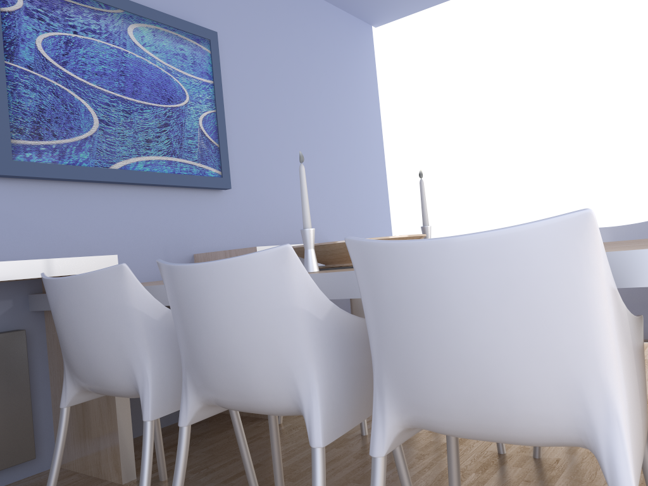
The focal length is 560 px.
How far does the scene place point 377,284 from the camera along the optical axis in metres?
1.01

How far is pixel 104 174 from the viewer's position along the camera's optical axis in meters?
2.54

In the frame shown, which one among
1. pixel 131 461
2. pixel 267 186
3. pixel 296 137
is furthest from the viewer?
pixel 296 137

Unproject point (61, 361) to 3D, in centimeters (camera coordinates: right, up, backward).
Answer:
(-106, -48, -227)

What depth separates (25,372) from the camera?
7.14 feet

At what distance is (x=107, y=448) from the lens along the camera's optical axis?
82.6 inches

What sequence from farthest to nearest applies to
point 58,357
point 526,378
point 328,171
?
point 328,171, point 58,357, point 526,378

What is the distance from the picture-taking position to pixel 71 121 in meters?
2.44

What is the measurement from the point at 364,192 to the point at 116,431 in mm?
2853

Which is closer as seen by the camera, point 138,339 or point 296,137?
point 138,339

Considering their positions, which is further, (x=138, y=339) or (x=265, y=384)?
(x=138, y=339)

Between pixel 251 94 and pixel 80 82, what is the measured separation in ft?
3.96

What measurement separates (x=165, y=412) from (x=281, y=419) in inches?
46.1

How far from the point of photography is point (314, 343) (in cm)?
119

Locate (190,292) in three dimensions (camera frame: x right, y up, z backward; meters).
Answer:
(-0.30, -0.11, -1.27)

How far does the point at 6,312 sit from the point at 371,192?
2.93m

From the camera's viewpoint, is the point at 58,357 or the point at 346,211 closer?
the point at 58,357

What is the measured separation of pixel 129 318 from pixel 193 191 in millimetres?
1616

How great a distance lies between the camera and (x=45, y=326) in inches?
91.9

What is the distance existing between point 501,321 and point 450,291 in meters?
0.09

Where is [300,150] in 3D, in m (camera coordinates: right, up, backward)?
(-0.16, 0.64, -3.85)

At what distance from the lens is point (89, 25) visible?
255cm

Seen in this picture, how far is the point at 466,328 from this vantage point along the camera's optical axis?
0.90 meters
